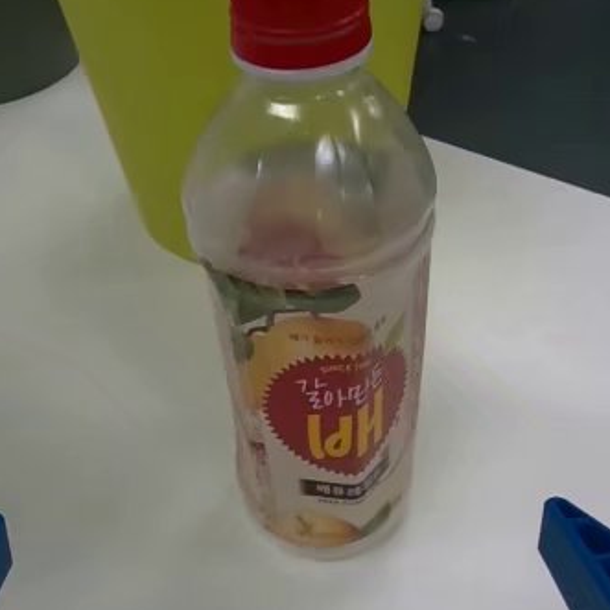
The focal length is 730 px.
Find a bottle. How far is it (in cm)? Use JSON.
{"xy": [312, 214], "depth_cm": 16.9}
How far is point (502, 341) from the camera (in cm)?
35.1
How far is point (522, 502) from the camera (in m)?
0.289
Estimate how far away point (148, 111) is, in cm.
34.1
